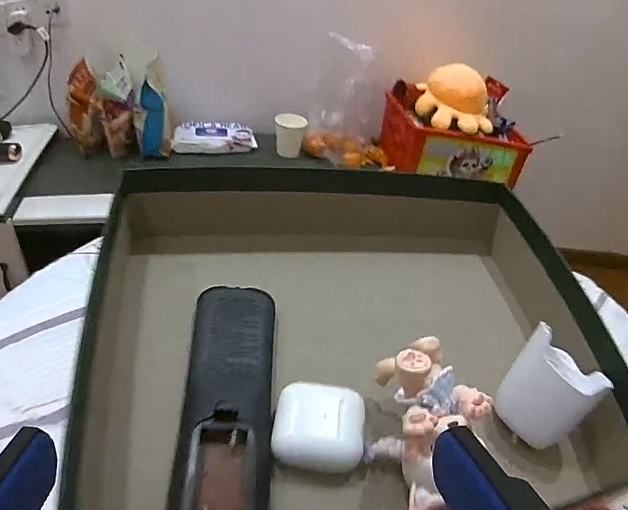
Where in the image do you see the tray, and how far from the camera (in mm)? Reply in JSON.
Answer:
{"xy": [588, 328], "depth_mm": 242}

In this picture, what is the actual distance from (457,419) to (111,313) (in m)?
0.183

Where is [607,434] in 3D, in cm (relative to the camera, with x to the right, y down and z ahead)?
(17.7, 9.6, 21.2)

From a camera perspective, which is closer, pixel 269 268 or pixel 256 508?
pixel 256 508

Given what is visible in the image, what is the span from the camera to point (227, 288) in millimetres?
264

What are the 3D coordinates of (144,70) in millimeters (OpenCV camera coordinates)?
(-365, -427, 922)

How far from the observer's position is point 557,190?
4.610 feet

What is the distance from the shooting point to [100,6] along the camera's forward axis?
33.69 inches

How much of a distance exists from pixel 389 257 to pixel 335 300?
6.4cm

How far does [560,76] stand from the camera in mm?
1129

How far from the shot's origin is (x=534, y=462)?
0.218 meters

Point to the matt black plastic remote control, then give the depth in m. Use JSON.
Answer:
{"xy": [226, 417], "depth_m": 0.200}

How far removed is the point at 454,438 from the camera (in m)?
0.102

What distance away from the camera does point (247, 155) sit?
3.366 ft

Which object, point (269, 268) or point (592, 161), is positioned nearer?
point (269, 268)

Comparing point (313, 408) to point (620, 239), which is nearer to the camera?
point (313, 408)

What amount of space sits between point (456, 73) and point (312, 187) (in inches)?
32.09

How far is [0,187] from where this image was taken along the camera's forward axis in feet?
2.578

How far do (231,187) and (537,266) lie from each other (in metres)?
0.216
